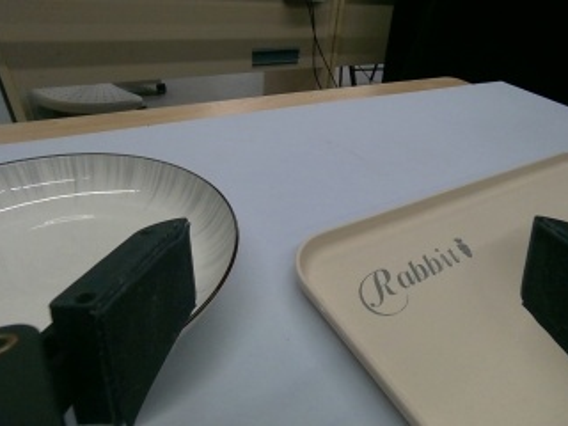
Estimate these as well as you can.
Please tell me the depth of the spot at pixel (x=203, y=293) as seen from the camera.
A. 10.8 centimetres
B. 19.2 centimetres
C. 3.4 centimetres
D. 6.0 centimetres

B

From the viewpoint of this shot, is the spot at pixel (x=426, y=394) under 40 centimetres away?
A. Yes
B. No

A

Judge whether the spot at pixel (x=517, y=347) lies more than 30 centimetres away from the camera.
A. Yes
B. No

B

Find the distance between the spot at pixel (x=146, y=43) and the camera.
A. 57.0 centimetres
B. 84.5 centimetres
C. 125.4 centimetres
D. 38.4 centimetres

C

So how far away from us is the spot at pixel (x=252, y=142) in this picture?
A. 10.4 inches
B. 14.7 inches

B

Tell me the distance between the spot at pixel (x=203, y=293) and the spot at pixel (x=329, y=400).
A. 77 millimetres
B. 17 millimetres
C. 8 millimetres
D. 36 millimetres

A

